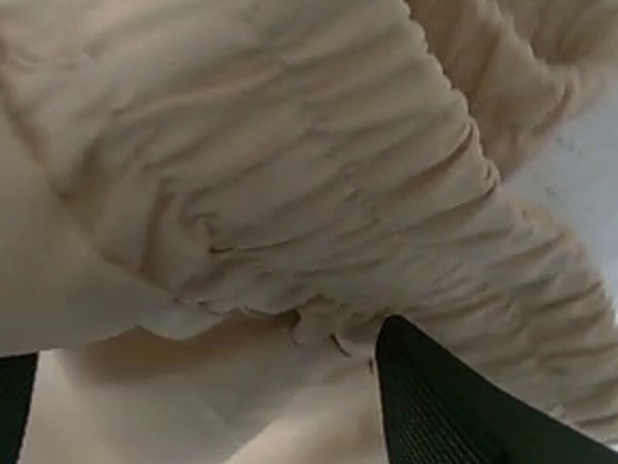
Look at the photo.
(1) How much farther from the viewer is the spot at (604, 274) than the spot at (294, 112), in cm? Roughly is fine. Reply in plain English.
Solution: Measured from the camera, the spot at (604, 274) sits behind the spot at (294, 112) by 10 centimetres.
(2) What's the z-distance of the gathered elastic waistband at (259, 122) from the camera, in cm? Roughly is fine. Reply in plain English.
Solution: The gathered elastic waistband at (259, 122) is at a depth of 9 centimetres.
(3) How much distance separates the camera from the spot at (191, 73), in cm? Roughly is fine. Reply in plain English.
Solution: Along the camera's viewing axis, the spot at (191, 73) is 9 centimetres out.
(4) How much farther than the spot at (116, 206) is the spot at (257, 364) from the camera, in cm? Roughly is fine. Reply in plain English.
Solution: Relative to the spot at (116, 206), the spot at (257, 364) is further back by 6 centimetres.
(5) Find the distance between the spot at (548, 93) and the camera. Report lengths in cm. Roughly is fine. Reply in plain English.
Solution: The spot at (548, 93) has a depth from the camera of 12 centimetres.
(6) Find the distance between the spot at (294, 112) and the spot at (257, 364). Report lengths in cm. Roughly is fine. Reply in plain English.
Solution: The actual distance between the spot at (294, 112) and the spot at (257, 364) is close to 8 centimetres.
(7) Give an estimate of the distance between the spot at (116, 206) and the gathered elastic waistband at (259, 122). Report lengths in cm. Roughly is fine. Reply in plain English.
Solution: The gathered elastic waistband at (259, 122) lies at a distance from the spot at (116, 206) of about 2 centimetres.
(8) Estimate how far from the lens the spot at (366, 255) is. Report lengths in cm. Roughly is fine. Reply in plain English.
Solution: Along the camera's viewing axis, the spot at (366, 255) is 11 centimetres out.
